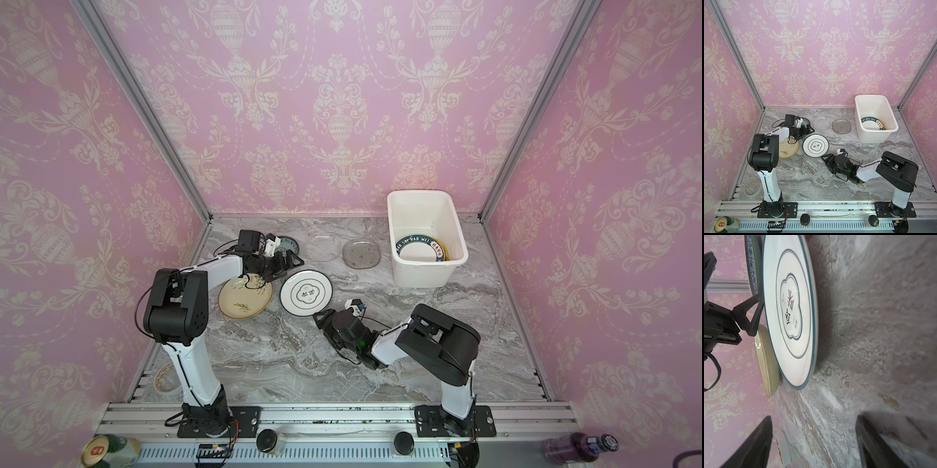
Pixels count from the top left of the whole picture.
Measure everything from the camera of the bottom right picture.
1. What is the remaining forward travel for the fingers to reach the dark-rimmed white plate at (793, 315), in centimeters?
9.9 centimeters
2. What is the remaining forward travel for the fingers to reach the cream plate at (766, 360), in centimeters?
15.6 centimeters
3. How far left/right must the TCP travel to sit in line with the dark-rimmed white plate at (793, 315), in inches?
Left by 1.0 inches
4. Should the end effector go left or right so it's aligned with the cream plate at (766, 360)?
Left
